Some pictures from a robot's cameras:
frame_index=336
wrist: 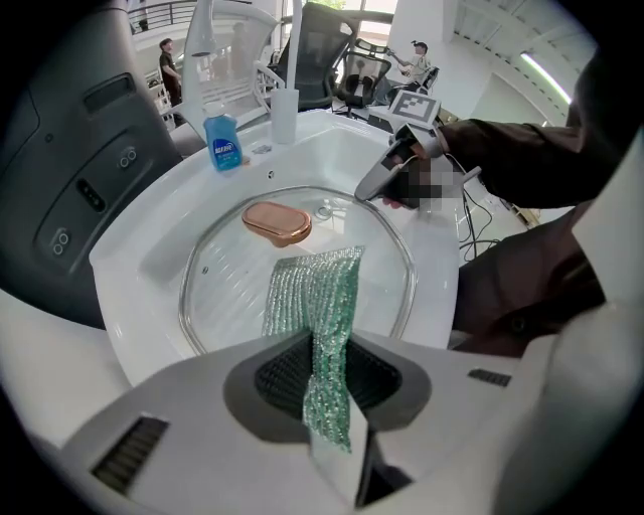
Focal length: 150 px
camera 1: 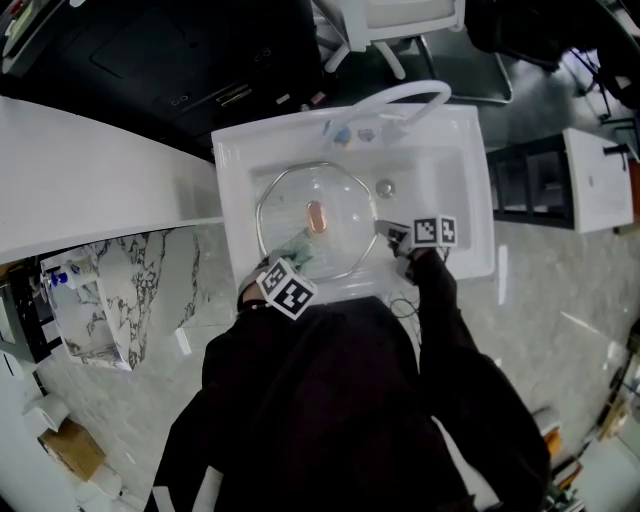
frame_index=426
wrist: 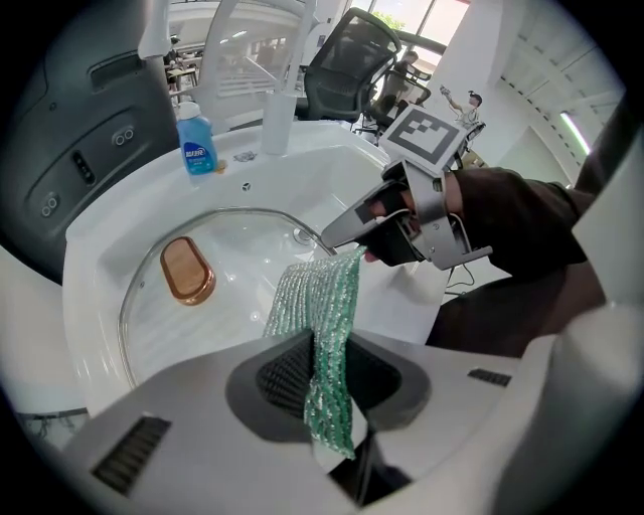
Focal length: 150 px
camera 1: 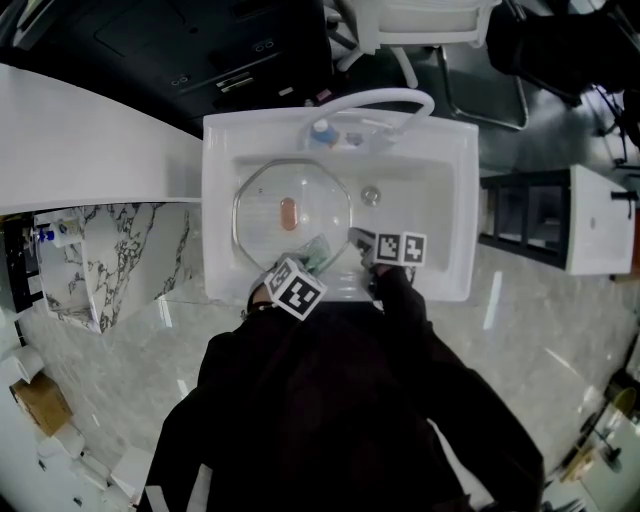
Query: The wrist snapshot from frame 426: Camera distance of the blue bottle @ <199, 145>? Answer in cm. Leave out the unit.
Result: 15.4
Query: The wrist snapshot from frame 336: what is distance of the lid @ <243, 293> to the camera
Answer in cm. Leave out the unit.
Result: 17.5
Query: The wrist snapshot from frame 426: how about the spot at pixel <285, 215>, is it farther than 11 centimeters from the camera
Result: yes
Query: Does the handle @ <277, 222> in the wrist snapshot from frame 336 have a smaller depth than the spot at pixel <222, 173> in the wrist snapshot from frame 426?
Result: yes
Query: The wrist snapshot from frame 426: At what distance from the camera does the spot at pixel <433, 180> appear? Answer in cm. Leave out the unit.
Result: 10.2
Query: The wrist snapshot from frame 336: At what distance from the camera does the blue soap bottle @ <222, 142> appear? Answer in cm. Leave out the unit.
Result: 18.1
